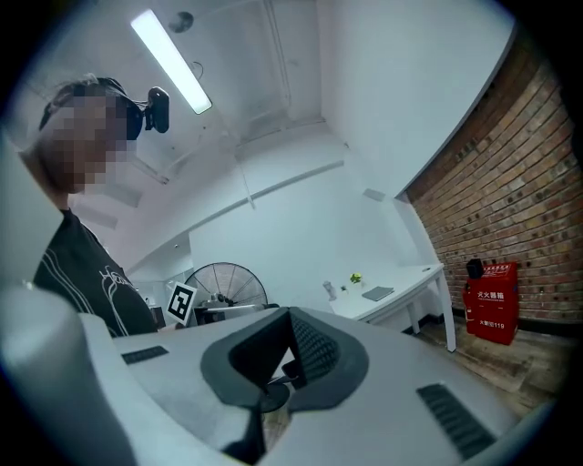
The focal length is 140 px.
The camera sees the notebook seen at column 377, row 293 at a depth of 0.79 meters.
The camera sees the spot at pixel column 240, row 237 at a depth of 1.47 meters.
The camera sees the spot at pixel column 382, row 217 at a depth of 1.33 meters.
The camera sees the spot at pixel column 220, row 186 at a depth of 1.64 meters.
